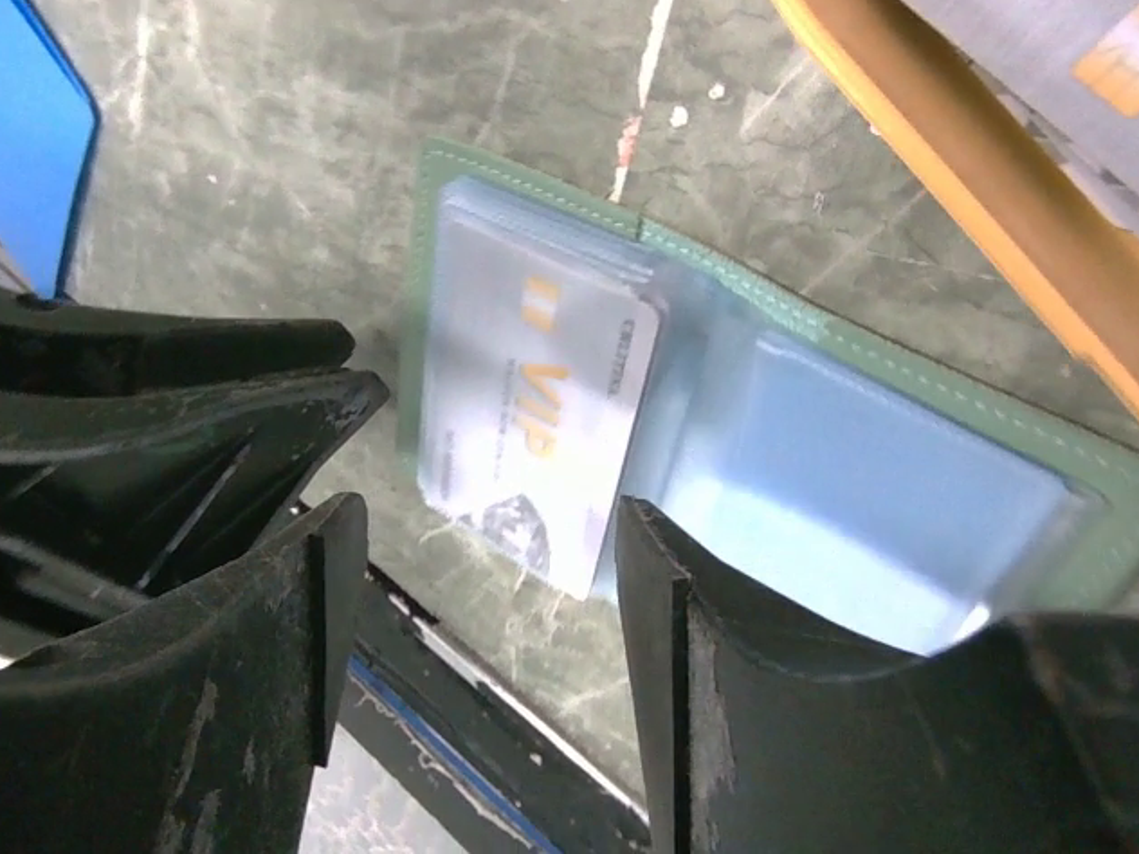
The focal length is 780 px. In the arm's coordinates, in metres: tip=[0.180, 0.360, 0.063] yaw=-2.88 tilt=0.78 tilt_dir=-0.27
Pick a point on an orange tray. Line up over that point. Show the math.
Orange tray: at (1040, 224)
Where the gripper would land: (606, 438)
Offset right in the picture ≈ 0.071 m
Offset up in the picture ≈ 0.065 m
Picture right, in the arm's axes = (cos(yaw), sin(yaw)) = (cos(-2.88), sin(-2.88)) = (-0.966, -0.259)
Picture up, in the arm's axes = (-sin(yaw), cos(yaw)) = (0.259, -0.966)
Move = offset right × picture right + offset up × picture up = 0.071 × (-0.966, -0.259) + 0.065 × (0.259, -0.966) = (-0.052, -0.081) m
Target = tip + move = (0.180, 0.360) + (-0.052, -0.081) = (0.128, 0.279) m
Distance to move = √((-0.052)² + (-0.081)²) = 0.096 m
Lined up before the move (within 0.02 m)? 0.096 ≥ 0.02, so no
